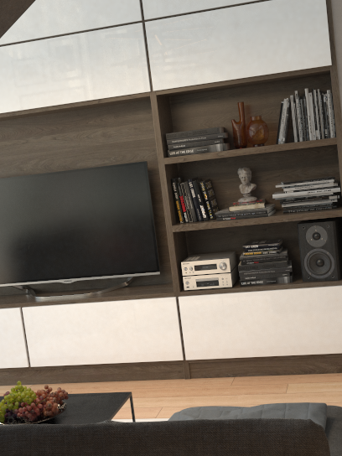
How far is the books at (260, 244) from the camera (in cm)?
438.5
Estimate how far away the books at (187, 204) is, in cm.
443.5
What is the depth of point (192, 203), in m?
4.40
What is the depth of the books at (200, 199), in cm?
440.9
